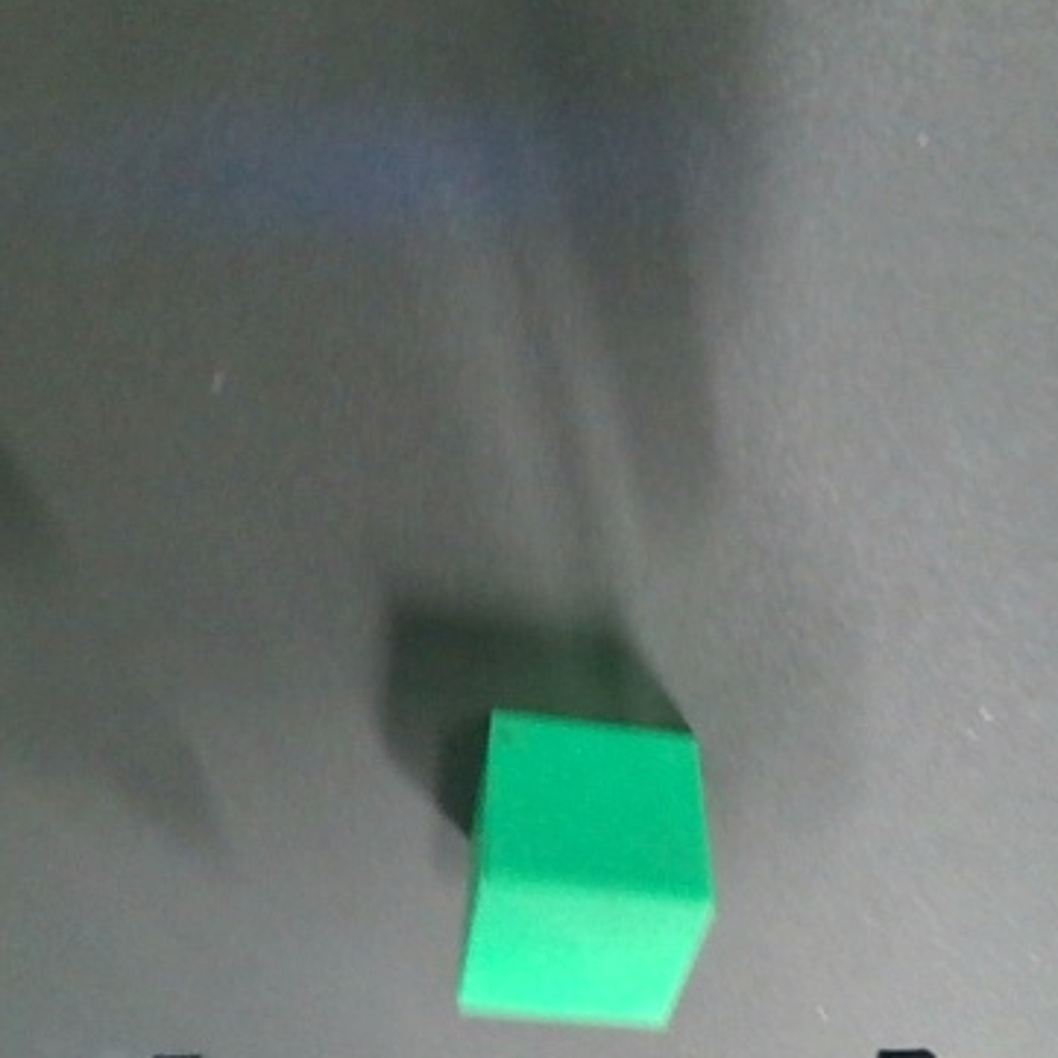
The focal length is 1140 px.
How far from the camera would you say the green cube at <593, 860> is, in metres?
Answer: 0.169 m
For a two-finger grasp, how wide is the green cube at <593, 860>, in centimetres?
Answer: 3.5 cm
